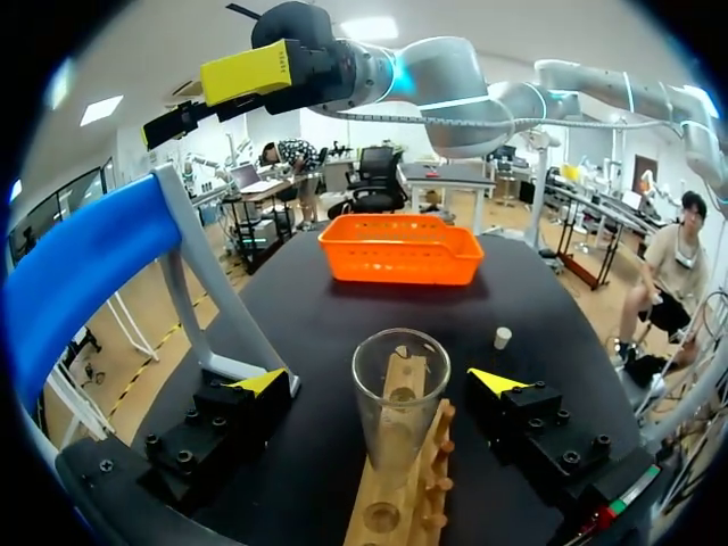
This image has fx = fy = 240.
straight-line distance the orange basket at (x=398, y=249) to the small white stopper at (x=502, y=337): 0.21 m
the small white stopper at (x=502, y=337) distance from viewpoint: 0.28 m
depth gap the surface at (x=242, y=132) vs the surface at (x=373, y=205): 2.54 m
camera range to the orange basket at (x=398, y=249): 0.39 m
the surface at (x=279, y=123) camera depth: 4.38 m
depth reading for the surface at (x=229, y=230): 2.72 m
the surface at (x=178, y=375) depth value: 0.26 m
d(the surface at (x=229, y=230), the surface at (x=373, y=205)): 2.02 m
